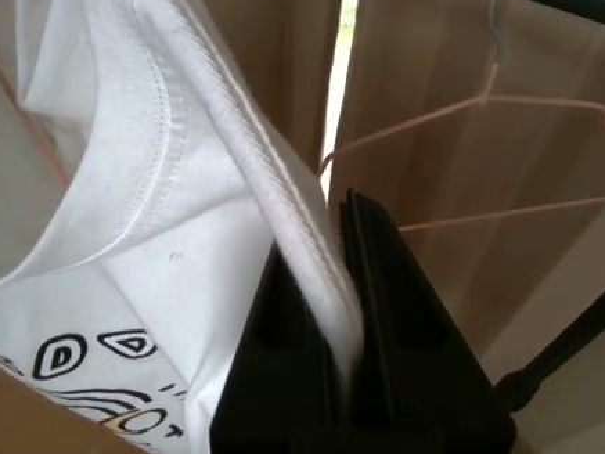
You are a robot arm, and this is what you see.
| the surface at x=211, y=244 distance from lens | 15 centimetres. |
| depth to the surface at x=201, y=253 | 16 centimetres. |
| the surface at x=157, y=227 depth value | 15 centimetres. |
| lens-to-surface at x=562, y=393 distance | 85 centimetres. |
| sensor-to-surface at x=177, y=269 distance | 16 centimetres. |
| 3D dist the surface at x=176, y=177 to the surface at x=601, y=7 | 24 centimetres. |
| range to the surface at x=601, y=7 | 23 centimetres. |
